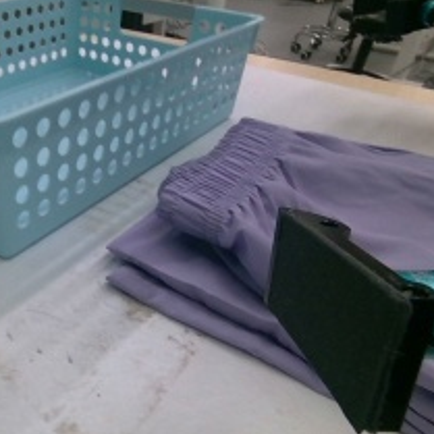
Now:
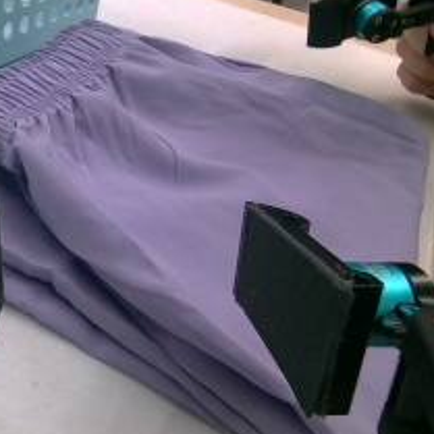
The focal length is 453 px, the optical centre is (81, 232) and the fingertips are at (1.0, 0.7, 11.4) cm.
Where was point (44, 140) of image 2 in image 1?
[255, 223]
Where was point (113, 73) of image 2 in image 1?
[281, 164]
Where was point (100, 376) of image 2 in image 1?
[325, 406]
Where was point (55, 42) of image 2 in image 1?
[226, 140]
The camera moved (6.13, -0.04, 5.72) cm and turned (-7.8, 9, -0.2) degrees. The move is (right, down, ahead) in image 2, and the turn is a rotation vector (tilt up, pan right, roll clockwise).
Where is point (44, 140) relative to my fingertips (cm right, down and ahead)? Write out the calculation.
Match in image 1: (255, 223)
Lens distortion: small
With the camera's turn undone = (255, 223) rotated by (7.8, -9, 0.2) degrees = (179, 163)
Parallax in x = 179 - 44 = 135 px
Pixels from centre = 179 - 81 = 98 px
Depth = (focal length · move right - pixels from centre · move ahead) / parallax = (453 · 6.13 - 98 · 5.72) / 135 = (2776.89 - 560.56) / 135 = 2216.33 / 135 = 16.4 cm
Right of the camera = (x - centre x) · depth / focal length = (44 - 81) · 16.4 / 453 = -1.3 cm
Down from the camera = (y - centre y) · depth / focal length = (140 - 232) · 16.4 / 453 = -3.3 cm
Offset = (right, down, depth) - fingertips = (-1.3, -3.3, 16.4) - (1.0, 0.7, 11.4) = (-2.3, -4.0, 5.0) cm
Between the fingers? no
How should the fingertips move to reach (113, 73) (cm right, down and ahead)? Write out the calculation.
Match in image 1: (281, 164)
Lens distortion: small
With the camera's turn undone = (281, 164) rotated by (7.8, -9, 0.2) degrees = (206, 105)
Parallax in x = 206 - 113 = 93 px
Pixels from centre = 206 - 81 = 125 px
Depth = (focal length · move right - pixels from centre · move ahead) / parallax = (453 · 6.13 - 125 · 5.72) / 93 = (2776.89 - 715) / 93 = 2061.89 / 93 = 22.2 cm
Right of the camera = (x - centre x) · depth / focal length = (113 - 81) · 22.2 / 453 = 1.6 cm
Down from the camera = (y - centre y) · depth / focal length = (73 - 232) · 22.2 / 453 = -7.8 cm
Offset = (right, down, depth) - fingertips = (1.6, -7.8, 22.2) - (1.0, 0.7, 11.4) = (0.6, -8.5, 10.8) cm
Between the fingers? no
